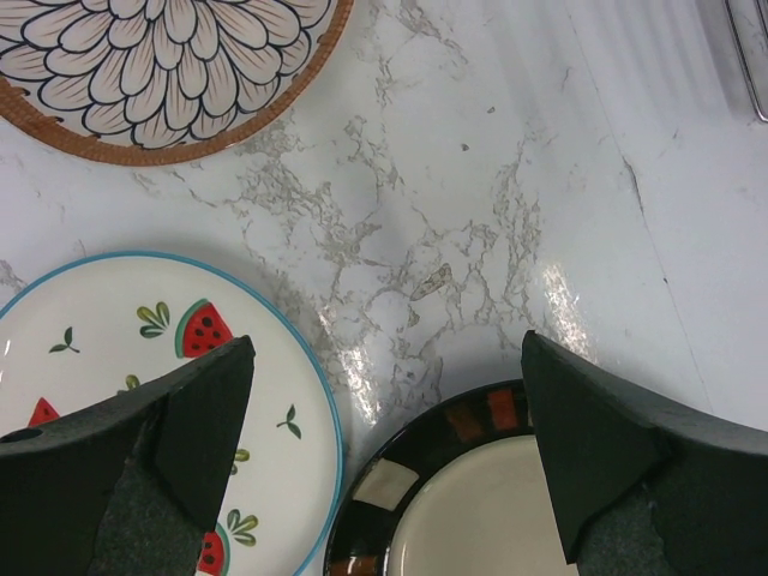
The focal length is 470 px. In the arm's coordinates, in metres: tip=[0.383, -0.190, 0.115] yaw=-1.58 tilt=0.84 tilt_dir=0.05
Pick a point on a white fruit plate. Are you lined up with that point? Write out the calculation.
White fruit plate: pixel (121, 349)
Going straight down, the gripper lands at: (399, 318)
Error right in the image ≈ -0.151 m
Error up in the image ≈ -0.017 m
Image right, in the arm's axes = (cos(yaw), sin(yaw)) = (cos(-1.58), sin(-1.58)) = (-0.009, -1.000)
Image up, in the arm's axes = (-sin(yaw), cos(yaw)) = (1.000, -0.009)
Move = error right * image right + error up * image up = -0.151 * (-0.009, -1.000) + (-0.017) * (1.000, -0.009) = (-0.016, 0.151) m
Goal = tip + move = (0.383, -0.190) + (-0.016, 0.151) = (0.367, -0.039) m
Distance to move = sqrt((-0.016)^2 + 0.151^2) = 0.152 m
Lined up (within 0.02 m)? 0.152 >= 0.02, so no
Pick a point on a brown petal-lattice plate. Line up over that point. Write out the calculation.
Brown petal-lattice plate: pixel (169, 60)
Going straight down, the gripper lands at: (399, 318)
Error right in the image ≈ -0.114 m
Error up in the image ≈ 0.131 m
Image right, in the arm's axes = (cos(yaw), sin(yaw)) = (cos(-1.58), sin(-1.58)) = (-0.009, -1.000)
Image up, in the arm's axes = (-sin(yaw), cos(yaw)) = (1.000, -0.009)
Move = error right * image right + error up * image up = -0.114 * (-0.009, -1.000) + 0.131 * (1.000, -0.009) = (0.132, 0.113) m
Goal = tip + move = (0.383, -0.190) + (0.132, 0.113) = (0.515, -0.077) m
Distance to move = sqrt(0.132^2 + 0.113^2) = 0.174 m
Lined up to begin with (within 0.02 m)? 0.174 >= 0.02, so no
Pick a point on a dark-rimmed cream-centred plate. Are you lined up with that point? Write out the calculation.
Dark-rimmed cream-centred plate: pixel (480, 504)
Going straight down, the gripper lands at: (399, 318)
Error right in the image ≈ 0.043 m
Error up in the image ≈ -0.099 m
Image right, in the arm's axes = (cos(yaw), sin(yaw)) = (cos(-1.58), sin(-1.58)) = (-0.009, -1.000)
Image up, in the arm's axes = (-sin(yaw), cos(yaw)) = (1.000, -0.009)
Move = error right * image right + error up * image up = 0.043 * (-0.009, -1.000) + (-0.099) * (1.000, -0.009) = (-0.099, -0.042) m
Goal = tip + move = (0.383, -0.190) + (-0.099, -0.042) = (0.284, -0.232) m
Distance to move = sqrt((-0.099)^2 + (-0.042)^2) = 0.108 m
Lined up (within 0.02 m)? 0.108 >= 0.02, so no
